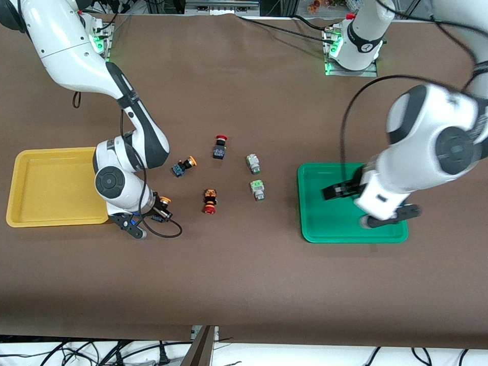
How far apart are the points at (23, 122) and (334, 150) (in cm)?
110.3
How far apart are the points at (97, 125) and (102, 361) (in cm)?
75.6
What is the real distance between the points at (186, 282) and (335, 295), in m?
0.452
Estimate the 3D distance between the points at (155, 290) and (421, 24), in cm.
141.8
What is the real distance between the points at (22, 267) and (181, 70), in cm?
85.4
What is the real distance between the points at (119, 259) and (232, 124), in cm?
59.1
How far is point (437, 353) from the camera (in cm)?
95.2
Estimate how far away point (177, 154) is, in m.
1.144
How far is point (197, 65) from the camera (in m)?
1.244
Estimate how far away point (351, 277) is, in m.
1.010
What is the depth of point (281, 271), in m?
1.017
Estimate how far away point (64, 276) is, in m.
1.011
